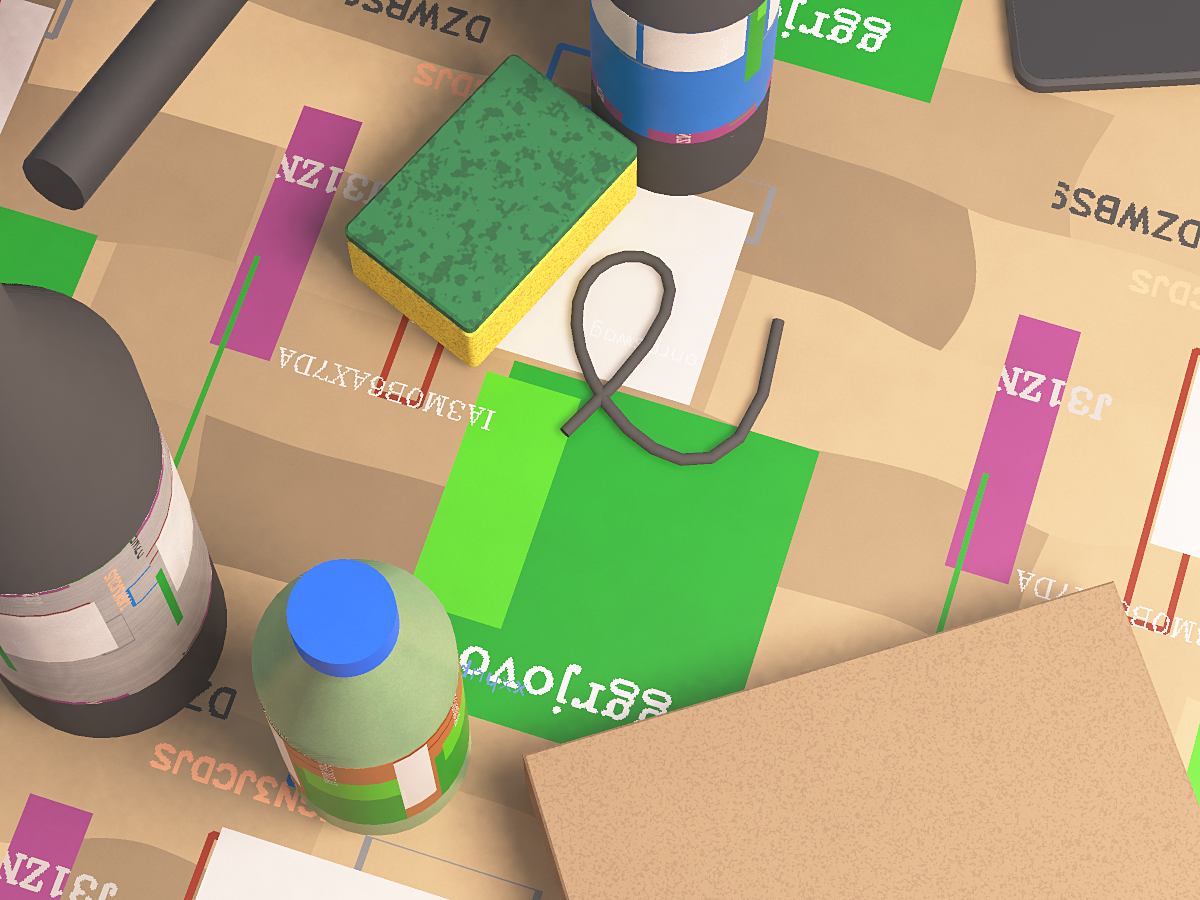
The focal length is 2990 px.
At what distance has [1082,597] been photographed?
928 millimetres

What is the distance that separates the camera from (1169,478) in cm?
97.9

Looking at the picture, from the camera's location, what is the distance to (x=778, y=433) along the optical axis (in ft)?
3.23

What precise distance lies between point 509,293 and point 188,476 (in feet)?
0.40

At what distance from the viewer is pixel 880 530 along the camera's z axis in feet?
3.19

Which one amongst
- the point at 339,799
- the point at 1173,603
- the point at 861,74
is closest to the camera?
the point at 339,799

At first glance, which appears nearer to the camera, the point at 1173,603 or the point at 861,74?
the point at 1173,603

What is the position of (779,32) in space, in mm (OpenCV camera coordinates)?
(62, -145, 1036)

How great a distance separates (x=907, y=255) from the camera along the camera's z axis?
3.304ft

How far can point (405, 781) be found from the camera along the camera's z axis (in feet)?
2.90

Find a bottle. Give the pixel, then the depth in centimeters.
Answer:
[364, 695], 83.1 centimeters

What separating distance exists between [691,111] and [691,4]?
2.75 inches

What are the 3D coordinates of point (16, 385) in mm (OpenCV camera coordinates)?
(-144, -16, 740)

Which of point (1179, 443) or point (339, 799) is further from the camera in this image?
point (1179, 443)

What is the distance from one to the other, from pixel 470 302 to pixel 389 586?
168 mm

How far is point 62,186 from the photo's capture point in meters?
0.89

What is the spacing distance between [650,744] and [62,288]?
260 millimetres

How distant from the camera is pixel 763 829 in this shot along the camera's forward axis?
35.53 inches
